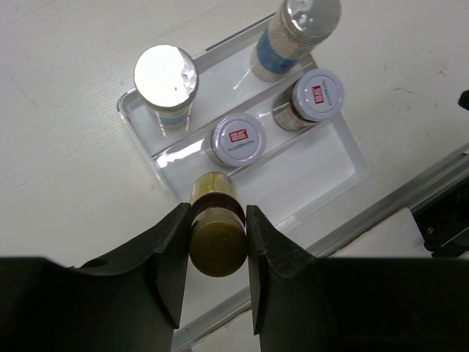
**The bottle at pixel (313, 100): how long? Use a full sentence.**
The object referred to as the bottle at pixel (313, 100) is roughly 3.9in long.

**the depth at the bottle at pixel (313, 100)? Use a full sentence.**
As far as I can tell, the bottle at pixel (313, 100) is 13.4in from the camera.

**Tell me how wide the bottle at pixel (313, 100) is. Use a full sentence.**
The real-world width of the bottle at pixel (313, 100) is close to 2.2in.

